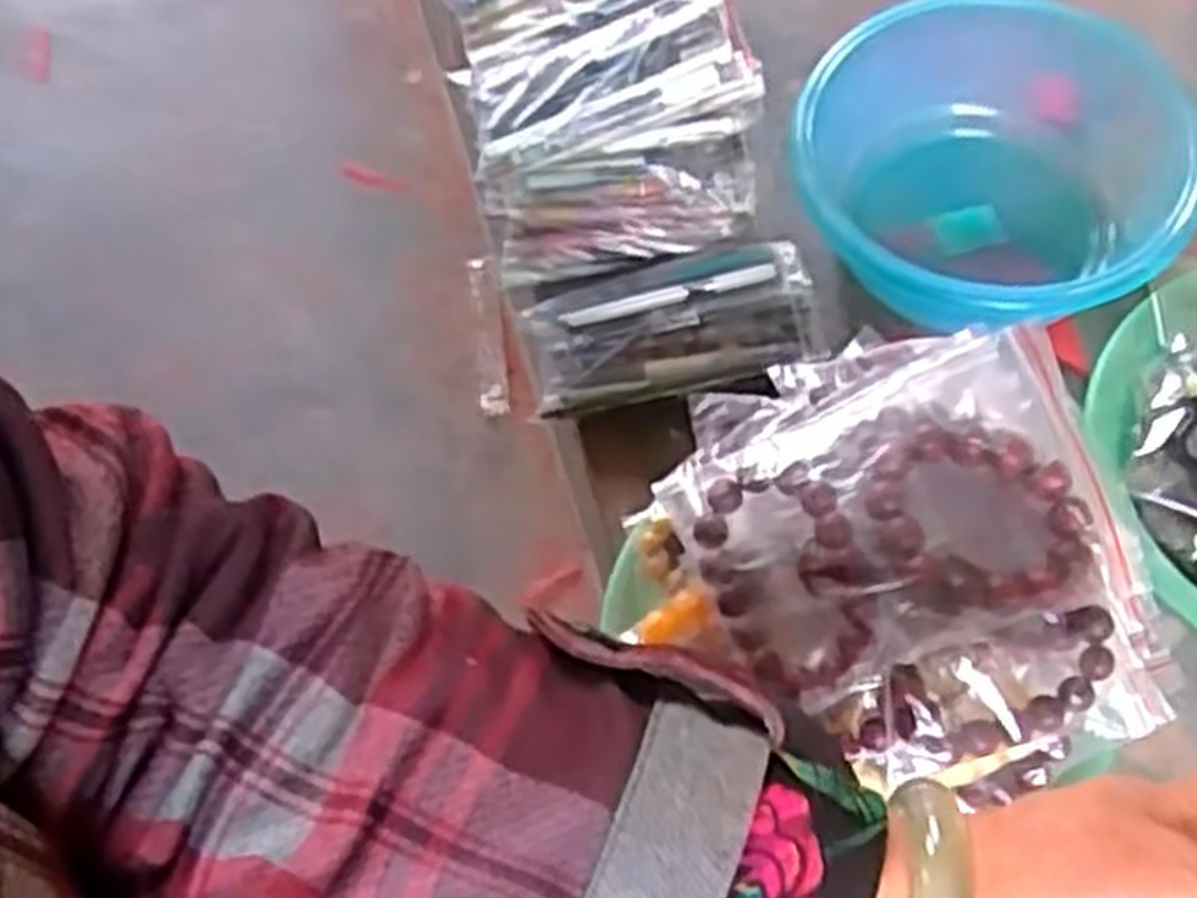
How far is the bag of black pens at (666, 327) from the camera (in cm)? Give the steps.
Opposite edges: (525, 367), (814, 289)
Physical size ≈ 16.9 cm
Size in pixels = √((814 − 525)² + (367 − 289)²) = 299 px
Focal length ≈ 1220 px
Distance from the camera = focal length × physical size ÷ size in pixels = 1220 × 16.9 ÷ 299 = 69.0 cm
